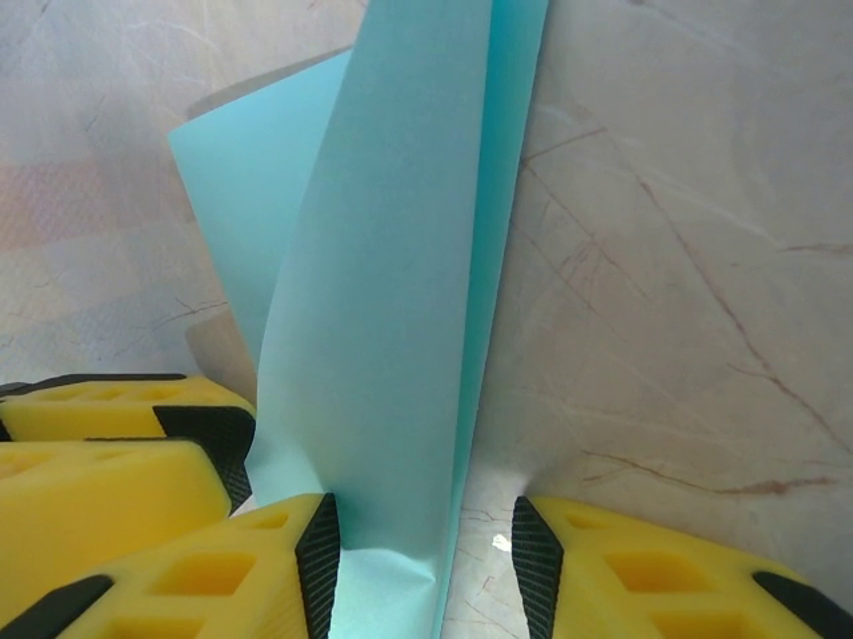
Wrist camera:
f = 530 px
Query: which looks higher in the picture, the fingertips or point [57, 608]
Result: the fingertips
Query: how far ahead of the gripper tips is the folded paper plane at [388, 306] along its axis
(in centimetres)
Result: 0.9 cm
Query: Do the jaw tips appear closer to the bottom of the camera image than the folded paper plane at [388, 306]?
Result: yes
